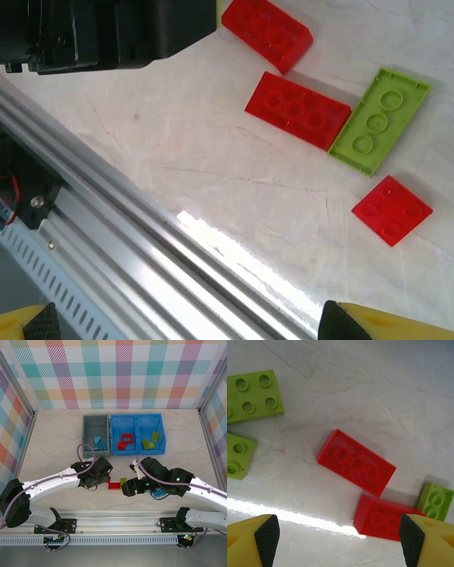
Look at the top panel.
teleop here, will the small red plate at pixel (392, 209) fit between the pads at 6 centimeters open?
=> yes
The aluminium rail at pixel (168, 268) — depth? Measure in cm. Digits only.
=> 31.5
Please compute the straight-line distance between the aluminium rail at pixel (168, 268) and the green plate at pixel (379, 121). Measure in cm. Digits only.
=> 19.6
